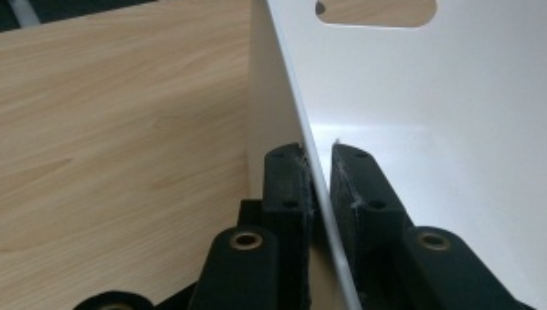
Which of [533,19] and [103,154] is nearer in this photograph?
[533,19]

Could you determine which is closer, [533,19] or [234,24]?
[533,19]

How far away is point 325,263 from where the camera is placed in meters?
0.083

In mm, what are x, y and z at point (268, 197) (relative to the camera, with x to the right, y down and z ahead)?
(-1, 9, 81)

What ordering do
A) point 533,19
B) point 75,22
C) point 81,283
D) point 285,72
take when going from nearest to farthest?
1. point 285,72
2. point 81,283
3. point 533,19
4. point 75,22

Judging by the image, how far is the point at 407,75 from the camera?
0.292 meters

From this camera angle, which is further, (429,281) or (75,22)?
(75,22)

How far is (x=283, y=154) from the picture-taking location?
0.103 metres

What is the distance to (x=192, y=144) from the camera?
299 millimetres

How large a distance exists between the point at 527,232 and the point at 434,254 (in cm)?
21.7

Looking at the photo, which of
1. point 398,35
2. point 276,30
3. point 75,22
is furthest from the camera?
point 75,22

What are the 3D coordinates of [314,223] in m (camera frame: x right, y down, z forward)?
(0.009, 0.016, 0.090)

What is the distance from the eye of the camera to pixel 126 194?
0.261 metres

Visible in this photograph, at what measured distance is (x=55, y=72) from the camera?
0.347m

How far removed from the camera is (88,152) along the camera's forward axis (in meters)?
0.284

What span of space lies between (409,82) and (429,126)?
0.040 m

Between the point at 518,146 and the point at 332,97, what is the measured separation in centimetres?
12.9

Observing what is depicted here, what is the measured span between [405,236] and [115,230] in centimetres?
20.9

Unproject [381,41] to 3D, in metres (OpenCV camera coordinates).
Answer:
(0.076, -0.079, 0.277)

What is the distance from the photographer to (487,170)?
0.883 ft

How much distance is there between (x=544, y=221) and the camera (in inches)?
9.05

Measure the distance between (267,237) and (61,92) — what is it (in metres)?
0.318

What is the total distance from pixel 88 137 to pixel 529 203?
30.3 centimetres
